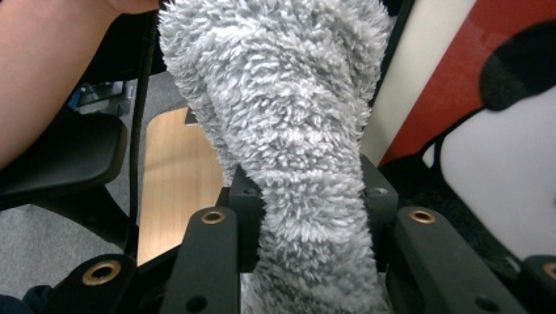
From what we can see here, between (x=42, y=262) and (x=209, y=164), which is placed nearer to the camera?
(x=209, y=164)

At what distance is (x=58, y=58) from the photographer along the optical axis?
0.738 feet

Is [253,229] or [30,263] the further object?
[30,263]

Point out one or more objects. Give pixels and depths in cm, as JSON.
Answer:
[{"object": "black chair", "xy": [58, 157], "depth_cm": 27.5}, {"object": "sock", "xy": [282, 98], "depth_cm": 7.7}]

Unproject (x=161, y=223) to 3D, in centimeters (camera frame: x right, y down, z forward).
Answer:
(-14.0, 8.1, 34.5)

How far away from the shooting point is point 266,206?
78 millimetres

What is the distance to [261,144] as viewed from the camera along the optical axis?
7.8 cm

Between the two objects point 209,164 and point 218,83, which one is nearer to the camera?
point 218,83

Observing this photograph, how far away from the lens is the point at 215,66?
79 millimetres

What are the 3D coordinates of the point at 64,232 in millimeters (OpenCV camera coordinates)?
(-842, 300, 1121)

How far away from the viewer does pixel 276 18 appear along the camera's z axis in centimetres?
7.5

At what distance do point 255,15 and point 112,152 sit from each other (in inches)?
10.01

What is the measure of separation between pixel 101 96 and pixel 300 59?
5.434 ft

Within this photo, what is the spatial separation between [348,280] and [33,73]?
0.903ft

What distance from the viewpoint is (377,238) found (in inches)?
3.07

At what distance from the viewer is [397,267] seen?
0.071m

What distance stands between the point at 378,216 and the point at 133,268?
2.39 inches

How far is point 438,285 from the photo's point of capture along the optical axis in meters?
0.050
